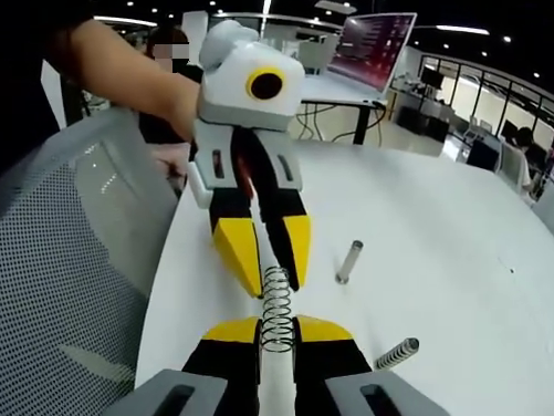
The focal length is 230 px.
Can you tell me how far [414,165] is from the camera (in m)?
0.572

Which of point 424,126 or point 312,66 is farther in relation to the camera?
point 312,66

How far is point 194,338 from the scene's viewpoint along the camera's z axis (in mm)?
179

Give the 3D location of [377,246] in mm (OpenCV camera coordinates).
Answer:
(139, 51, 300)

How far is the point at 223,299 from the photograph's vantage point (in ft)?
0.713

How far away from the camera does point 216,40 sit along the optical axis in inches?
5.15

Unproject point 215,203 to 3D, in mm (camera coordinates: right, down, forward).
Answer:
(-38, -3, 143)

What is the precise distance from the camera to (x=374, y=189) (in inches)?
16.88

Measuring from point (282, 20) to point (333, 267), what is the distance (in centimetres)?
601.8

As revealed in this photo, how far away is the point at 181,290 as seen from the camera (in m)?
0.218

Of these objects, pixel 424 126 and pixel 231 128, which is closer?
pixel 231 128

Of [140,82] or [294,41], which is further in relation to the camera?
[294,41]

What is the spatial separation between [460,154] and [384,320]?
5.217 m

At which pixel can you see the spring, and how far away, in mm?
(278, 301), 130 mm

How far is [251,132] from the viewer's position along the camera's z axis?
7.13 inches

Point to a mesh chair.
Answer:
(49, 288)

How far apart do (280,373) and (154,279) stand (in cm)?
17.8

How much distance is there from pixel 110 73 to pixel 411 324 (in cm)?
46.1

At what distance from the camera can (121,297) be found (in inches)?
7.39
